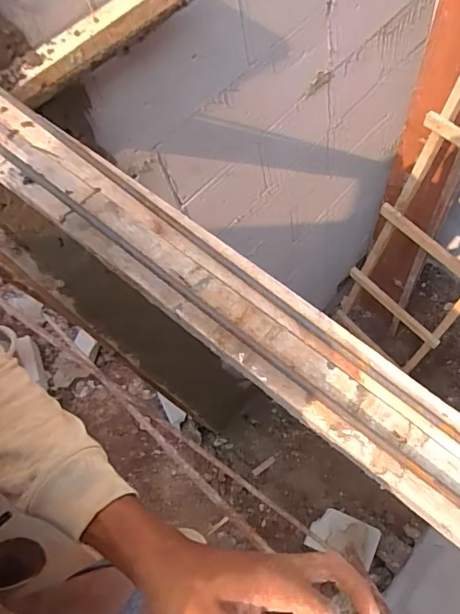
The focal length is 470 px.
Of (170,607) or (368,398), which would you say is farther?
(368,398)

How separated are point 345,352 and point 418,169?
1.235 meters

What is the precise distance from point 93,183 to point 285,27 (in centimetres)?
80.5

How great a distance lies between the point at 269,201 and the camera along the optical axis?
1518 mm

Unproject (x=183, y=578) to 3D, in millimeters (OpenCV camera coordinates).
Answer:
(-23, 176, 298)

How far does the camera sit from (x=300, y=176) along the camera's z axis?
158.1 cm

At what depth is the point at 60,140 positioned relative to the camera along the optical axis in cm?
65.7

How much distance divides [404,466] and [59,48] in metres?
0.785

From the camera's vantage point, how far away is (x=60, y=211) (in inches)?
23.89

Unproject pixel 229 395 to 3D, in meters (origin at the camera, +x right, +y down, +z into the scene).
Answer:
(0.053, 0.504, 2.546)

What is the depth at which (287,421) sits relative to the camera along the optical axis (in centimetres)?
244.5

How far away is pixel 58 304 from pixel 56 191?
2.084 ft

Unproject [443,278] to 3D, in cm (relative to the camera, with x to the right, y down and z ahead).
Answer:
(125.7, -14.7, 246.3)

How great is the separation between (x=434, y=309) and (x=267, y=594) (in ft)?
7.828

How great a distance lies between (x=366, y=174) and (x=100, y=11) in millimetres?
1289

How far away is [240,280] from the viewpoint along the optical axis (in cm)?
52.6

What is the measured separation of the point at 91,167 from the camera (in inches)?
24.90

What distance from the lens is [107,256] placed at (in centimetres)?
57.5

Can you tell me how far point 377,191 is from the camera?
1.960 m
